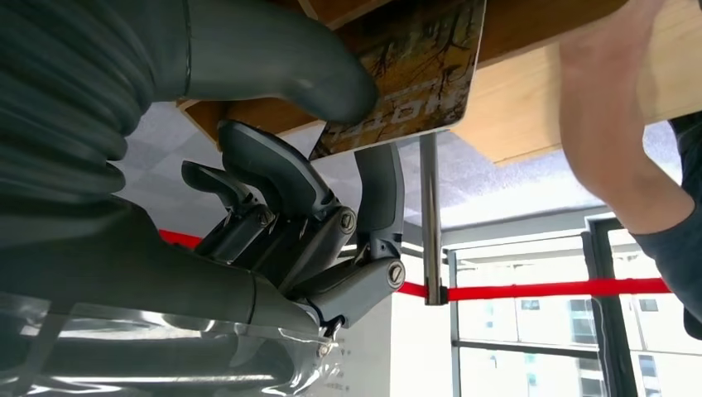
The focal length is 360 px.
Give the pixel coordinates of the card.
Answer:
[418, 69]

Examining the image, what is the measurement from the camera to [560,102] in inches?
15.33

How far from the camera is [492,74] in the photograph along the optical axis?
0.354 m

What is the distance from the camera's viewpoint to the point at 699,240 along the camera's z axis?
0.422 metres

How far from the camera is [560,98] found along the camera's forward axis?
385mm
